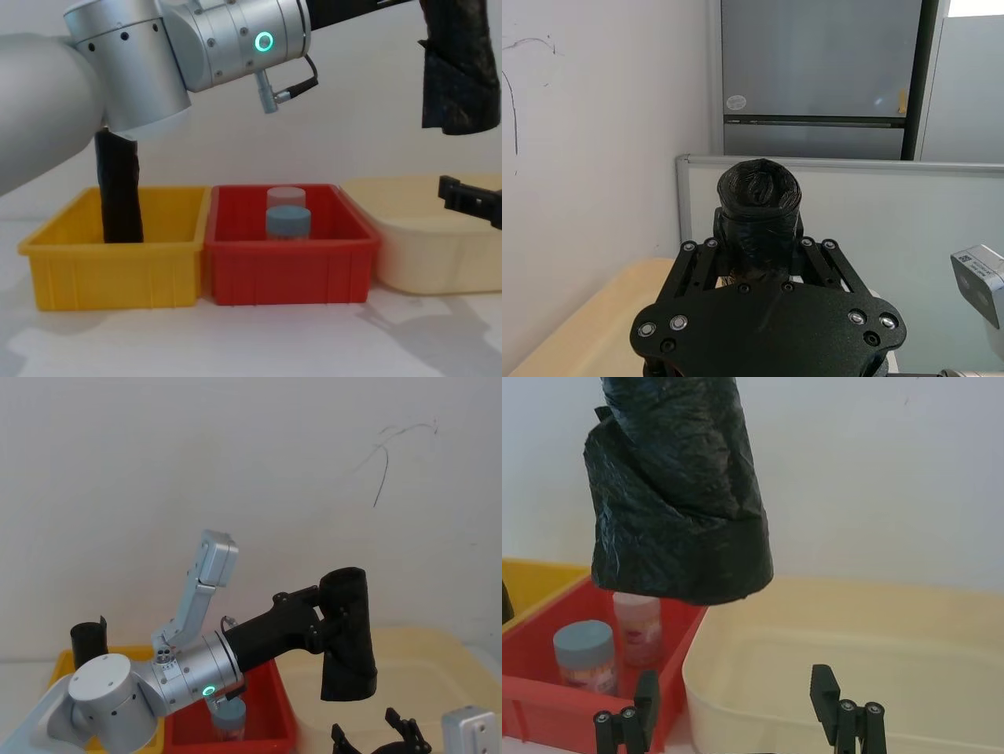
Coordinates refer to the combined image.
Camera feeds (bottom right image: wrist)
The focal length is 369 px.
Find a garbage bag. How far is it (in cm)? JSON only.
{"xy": [682, 494], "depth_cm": 11.6}
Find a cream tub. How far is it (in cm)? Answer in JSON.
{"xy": [866, 680], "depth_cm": 39.9}
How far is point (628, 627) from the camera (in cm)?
38.8
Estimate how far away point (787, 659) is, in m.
0.435
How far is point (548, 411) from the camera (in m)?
0.502
